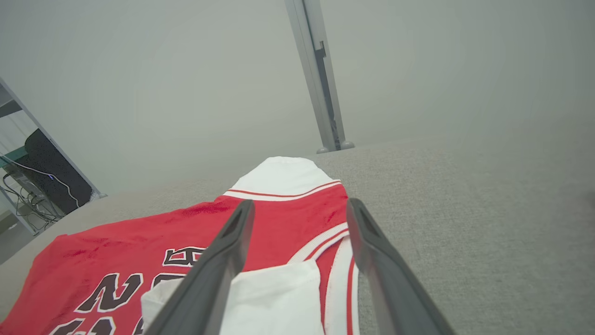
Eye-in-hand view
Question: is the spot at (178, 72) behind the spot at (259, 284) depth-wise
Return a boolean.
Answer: true

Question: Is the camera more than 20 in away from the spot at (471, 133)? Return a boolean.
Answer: false

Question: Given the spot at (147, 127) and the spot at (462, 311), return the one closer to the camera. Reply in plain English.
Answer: The spot at (462, 311) is in front.

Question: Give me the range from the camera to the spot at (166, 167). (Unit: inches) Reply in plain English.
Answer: Its depth is about 33.0 in.

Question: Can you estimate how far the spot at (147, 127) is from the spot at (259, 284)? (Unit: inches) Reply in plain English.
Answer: Roughly 31.0 in in a straight line.

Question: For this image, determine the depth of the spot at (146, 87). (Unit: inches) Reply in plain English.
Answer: It's roughly 26.3 in from the lens.

